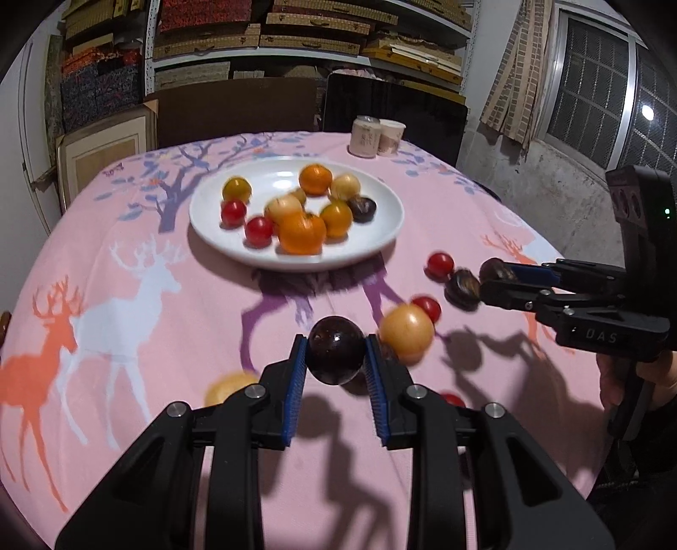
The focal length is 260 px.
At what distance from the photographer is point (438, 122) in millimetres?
1360

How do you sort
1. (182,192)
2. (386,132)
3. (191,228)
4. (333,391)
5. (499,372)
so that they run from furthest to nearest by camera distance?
(386,132) → (182,192) → (191,228) → (499,372) → (333,391)

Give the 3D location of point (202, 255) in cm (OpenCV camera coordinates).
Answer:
(-13.9, -2.4, 24.8)

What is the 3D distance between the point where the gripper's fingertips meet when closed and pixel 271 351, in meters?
0.076

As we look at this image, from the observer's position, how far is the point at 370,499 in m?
0.117

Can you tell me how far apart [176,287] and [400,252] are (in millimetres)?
245

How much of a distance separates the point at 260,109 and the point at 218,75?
311 mm

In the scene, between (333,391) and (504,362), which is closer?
(333,391)

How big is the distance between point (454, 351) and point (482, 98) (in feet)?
6.143

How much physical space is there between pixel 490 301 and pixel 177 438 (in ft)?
0.628

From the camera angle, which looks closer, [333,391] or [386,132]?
[333,391]

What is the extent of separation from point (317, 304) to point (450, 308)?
13.5cm

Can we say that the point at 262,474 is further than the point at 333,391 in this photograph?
No

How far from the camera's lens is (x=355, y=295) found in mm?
240

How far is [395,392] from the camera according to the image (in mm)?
77

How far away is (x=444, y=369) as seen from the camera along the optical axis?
0.195m

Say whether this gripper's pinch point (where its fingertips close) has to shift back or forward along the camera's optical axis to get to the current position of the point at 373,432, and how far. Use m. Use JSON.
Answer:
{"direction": "forward", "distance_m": 0.022}

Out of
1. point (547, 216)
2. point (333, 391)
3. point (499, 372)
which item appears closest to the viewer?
point (333, 391)

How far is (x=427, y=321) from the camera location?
19.0 cm

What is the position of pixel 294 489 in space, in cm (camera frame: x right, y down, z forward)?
(-2.4, 12.7, 11.8)

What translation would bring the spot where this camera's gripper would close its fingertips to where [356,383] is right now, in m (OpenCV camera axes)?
(0.016, 0.041, 0.048)

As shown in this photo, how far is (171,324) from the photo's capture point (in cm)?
18.6

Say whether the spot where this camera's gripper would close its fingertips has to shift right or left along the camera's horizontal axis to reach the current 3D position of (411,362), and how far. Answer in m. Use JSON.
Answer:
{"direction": "right", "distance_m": 0.062}

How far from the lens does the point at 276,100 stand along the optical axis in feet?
3.533

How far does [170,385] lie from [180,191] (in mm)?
307

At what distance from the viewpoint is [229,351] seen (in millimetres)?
180

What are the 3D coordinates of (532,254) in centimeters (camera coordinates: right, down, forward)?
(34.6, -4.4, 35.7)
